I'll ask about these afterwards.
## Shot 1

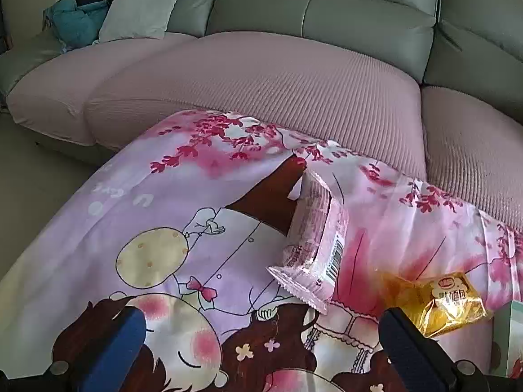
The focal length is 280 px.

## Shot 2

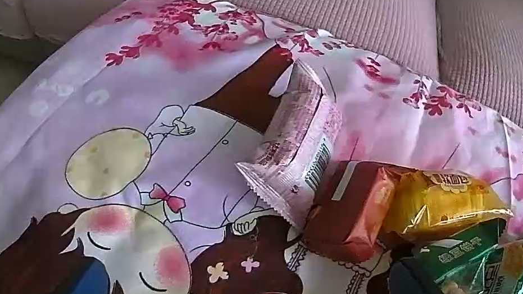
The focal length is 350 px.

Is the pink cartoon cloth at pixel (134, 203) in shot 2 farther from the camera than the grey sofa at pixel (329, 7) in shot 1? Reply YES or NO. NO
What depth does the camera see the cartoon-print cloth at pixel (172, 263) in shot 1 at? around 22.1 cm
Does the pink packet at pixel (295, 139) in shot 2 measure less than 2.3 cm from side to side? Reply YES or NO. NO
